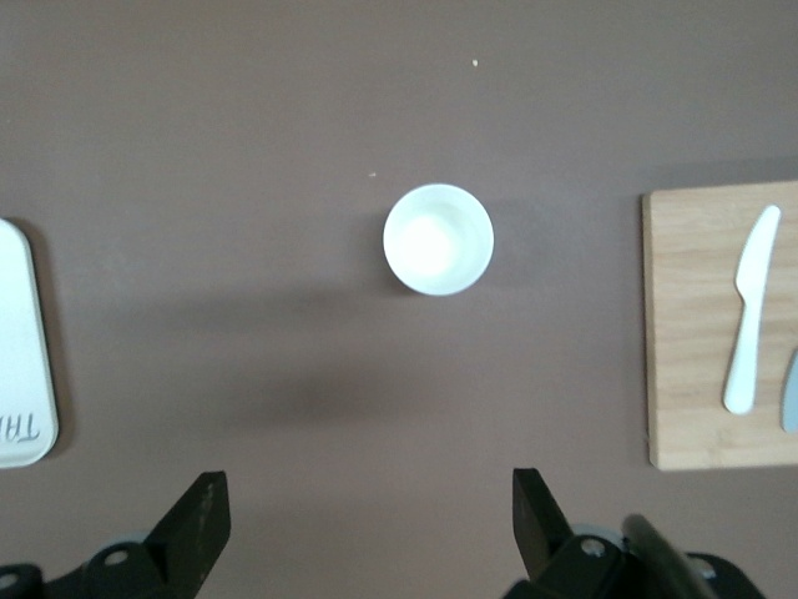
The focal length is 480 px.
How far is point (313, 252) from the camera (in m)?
0.417
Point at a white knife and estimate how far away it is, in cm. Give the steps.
Location: (754, 261)
Edges: (734, 413), (763, 209)
Span in the image = √((763 − 734)² + (413 − 209)²) = 206 px
Actual span ≈ 17.0 cm
Depth = focal length × actual span ÷ span in the image = 480 × 17.0 ÷ 206 = 39.6 cm
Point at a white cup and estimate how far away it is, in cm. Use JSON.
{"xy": [439, 230], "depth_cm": 40.2}
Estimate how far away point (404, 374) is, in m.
0.422
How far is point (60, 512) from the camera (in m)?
0.437
